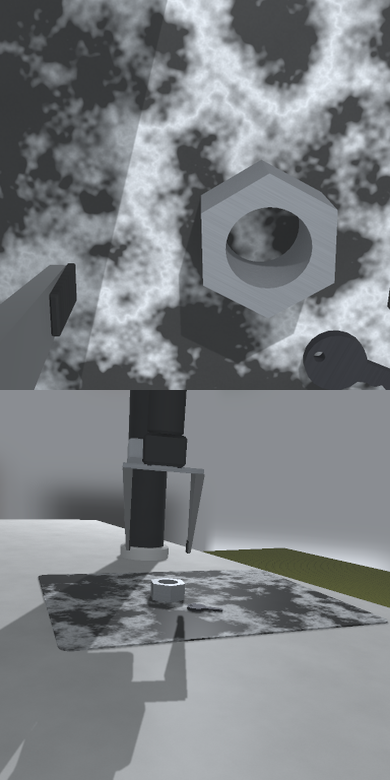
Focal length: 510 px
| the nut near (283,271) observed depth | 15.7 centimeters |
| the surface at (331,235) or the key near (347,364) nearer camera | The surface at (331,235) |
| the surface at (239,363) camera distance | 17.9 centimeters |
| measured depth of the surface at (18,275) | 17.1 centimeters |
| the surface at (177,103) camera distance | 15.6 centimeters |
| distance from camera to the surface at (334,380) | 17.6 centimeters |
